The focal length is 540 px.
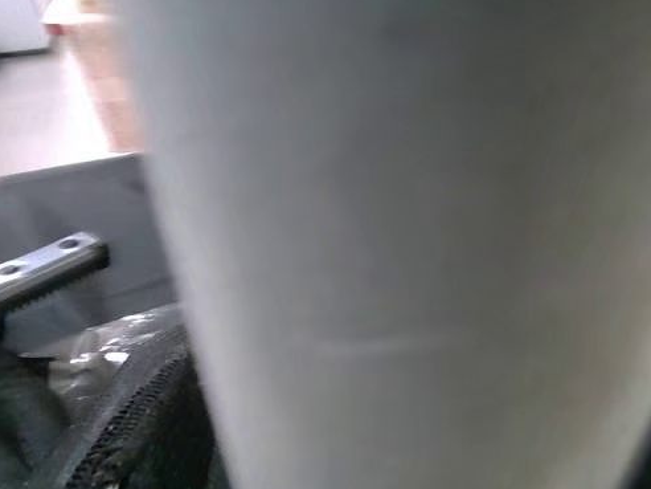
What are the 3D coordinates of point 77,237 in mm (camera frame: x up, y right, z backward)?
(2, -86, -191)

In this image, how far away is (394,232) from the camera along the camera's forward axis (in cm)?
5.1

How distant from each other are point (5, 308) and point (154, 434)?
0.410 ft

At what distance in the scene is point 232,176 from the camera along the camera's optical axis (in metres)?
0.054

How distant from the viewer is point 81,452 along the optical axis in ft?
0.210

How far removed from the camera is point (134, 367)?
74mm

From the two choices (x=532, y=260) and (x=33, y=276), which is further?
(x=33, y=276)

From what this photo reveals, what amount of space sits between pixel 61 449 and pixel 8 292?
0.406 feet

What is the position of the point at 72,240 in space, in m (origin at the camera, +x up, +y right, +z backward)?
(0.001, -0.087, -0.189)

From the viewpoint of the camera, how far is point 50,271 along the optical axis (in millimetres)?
177

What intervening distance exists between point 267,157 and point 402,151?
1.3 centimetres

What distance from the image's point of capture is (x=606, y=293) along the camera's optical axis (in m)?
0.053

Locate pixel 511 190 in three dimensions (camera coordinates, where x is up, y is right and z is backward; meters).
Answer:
(0.005, 0.017, -0.048)

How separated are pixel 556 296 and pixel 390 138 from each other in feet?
0.077

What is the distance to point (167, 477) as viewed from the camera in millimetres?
69

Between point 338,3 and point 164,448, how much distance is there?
56 mm

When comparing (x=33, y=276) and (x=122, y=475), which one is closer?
(x=122, y=475)

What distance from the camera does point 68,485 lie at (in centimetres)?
6.1

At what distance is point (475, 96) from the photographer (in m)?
0.045
